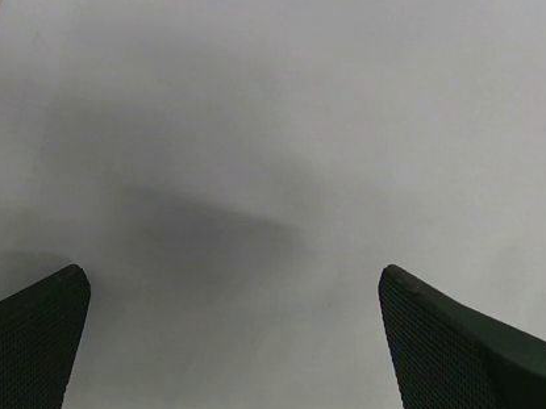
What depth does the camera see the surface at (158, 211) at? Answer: 155 mm.
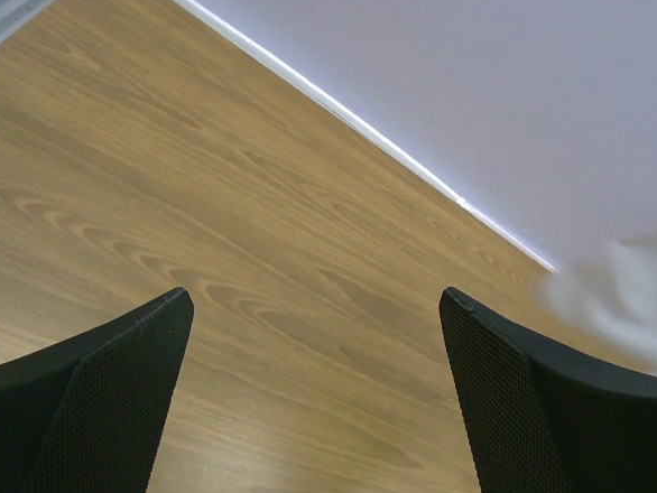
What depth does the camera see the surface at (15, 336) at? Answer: 311 mm.
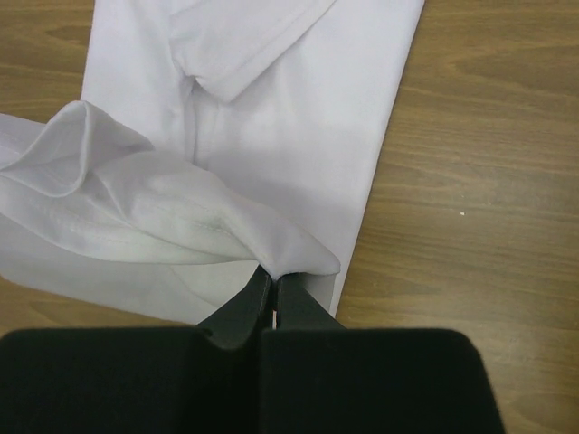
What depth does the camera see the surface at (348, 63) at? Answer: 230 mm.
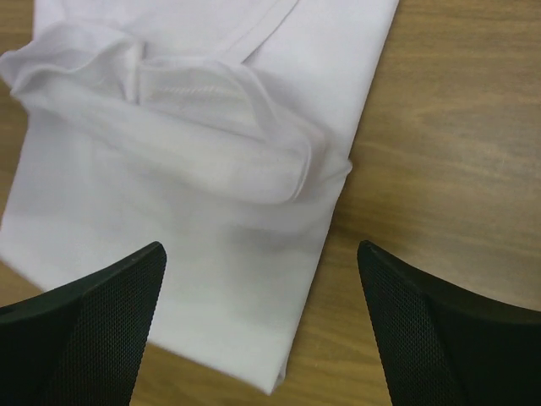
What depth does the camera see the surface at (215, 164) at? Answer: 187 mm.
